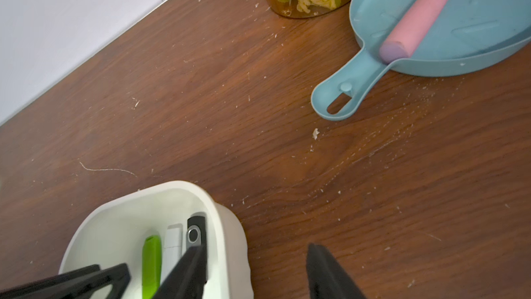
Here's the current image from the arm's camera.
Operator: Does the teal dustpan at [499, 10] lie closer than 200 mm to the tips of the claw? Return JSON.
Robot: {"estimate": false}
